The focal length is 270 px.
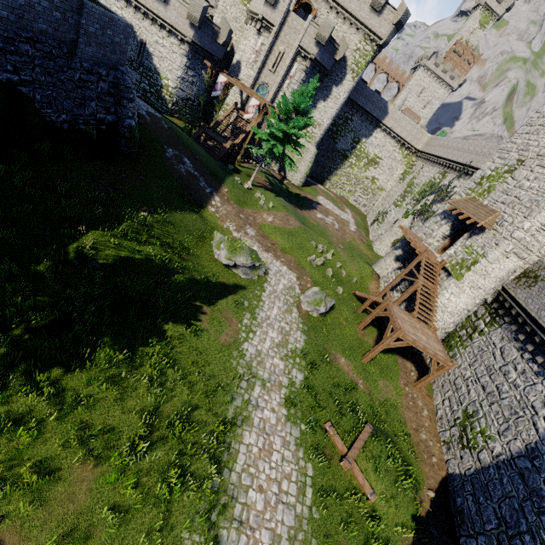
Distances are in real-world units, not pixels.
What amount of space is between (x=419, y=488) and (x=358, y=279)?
55.2ft

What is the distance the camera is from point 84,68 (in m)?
12.6

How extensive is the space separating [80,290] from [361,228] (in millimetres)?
38633

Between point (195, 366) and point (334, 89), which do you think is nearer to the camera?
point (195, 366)

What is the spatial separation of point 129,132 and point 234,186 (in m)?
10.2

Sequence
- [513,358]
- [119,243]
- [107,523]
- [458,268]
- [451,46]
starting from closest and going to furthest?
1. [107,523]
2. [119,243]
3. [513,358]
4. [458,268]
5. [451,46]

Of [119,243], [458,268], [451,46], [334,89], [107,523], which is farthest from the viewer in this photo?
[451,46]

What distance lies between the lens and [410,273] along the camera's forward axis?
81.1ft

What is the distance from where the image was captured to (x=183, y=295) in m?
12.8

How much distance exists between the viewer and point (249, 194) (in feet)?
88.1

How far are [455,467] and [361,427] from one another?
16.5 ft

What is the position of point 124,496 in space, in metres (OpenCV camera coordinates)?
(-3.75, 5.67, 6.91)

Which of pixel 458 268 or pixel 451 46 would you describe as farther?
pixel 451 46

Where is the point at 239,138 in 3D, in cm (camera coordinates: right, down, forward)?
(-378, -1546, 3141)

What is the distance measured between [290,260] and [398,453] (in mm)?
14266

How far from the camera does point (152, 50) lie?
31.2m

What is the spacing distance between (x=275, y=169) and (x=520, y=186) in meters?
29.5

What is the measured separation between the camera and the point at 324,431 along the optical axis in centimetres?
1183

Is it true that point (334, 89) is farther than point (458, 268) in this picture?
Yes

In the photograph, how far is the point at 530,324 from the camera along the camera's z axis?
14.5 meters

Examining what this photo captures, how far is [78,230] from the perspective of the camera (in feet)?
37.0

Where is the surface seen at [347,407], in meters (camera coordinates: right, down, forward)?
(3.72, 6.74, 13.60)

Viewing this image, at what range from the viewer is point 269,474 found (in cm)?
930
